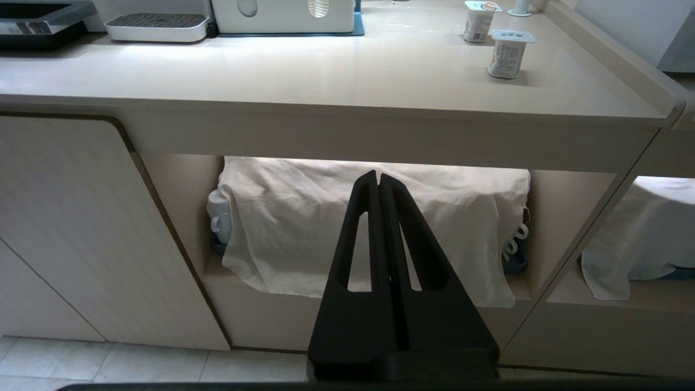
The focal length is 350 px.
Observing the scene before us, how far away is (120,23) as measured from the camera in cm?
68.3

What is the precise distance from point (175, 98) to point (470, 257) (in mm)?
672

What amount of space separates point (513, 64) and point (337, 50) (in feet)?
1.003

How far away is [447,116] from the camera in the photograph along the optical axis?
0.502 m

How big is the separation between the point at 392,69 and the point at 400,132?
0.138 m

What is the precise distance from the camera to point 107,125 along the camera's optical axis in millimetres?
543

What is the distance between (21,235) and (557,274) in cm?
116.7

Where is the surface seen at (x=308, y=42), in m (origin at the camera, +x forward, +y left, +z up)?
(0.685, 0.077, 0.306)

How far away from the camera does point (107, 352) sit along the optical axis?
1.135 meters

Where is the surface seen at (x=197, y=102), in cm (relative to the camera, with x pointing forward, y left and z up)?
(51.2, 22.0, 14.3)

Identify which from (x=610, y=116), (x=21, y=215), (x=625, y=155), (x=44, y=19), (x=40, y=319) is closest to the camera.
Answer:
(x=610, y=116)

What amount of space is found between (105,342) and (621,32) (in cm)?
159.8

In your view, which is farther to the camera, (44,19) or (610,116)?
(44,19)

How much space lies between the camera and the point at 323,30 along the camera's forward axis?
0.712 m

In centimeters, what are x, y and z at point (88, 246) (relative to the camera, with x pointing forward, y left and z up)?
(77.2, 57.4, -10.2)

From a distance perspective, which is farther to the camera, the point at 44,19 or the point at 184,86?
the point at 44,19

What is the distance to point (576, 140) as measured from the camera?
0.517 m

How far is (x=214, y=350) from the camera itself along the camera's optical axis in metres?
1.137

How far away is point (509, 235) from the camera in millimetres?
820

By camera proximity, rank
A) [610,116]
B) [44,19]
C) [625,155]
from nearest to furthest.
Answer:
[610,116], [625,155], [44,19]

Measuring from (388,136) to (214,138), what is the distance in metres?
0.273

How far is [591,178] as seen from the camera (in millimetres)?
626

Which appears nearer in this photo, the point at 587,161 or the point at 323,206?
the point at 587,161
